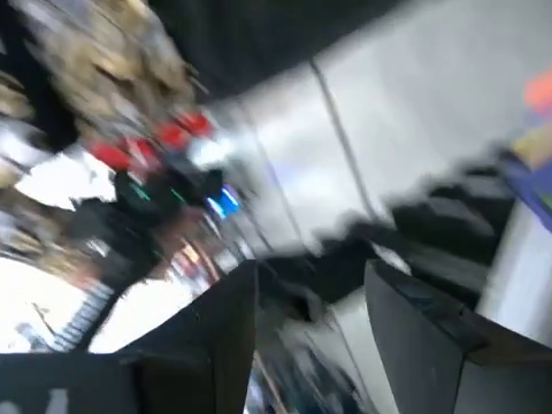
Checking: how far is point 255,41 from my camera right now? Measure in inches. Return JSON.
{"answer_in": 24.6}
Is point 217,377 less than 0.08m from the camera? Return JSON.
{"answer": true}
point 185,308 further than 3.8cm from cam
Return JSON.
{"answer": true}
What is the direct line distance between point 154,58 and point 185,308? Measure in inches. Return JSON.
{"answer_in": 23.4}
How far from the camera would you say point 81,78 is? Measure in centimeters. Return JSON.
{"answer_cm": 56.2}
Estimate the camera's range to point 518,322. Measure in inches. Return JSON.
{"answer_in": 5.7}
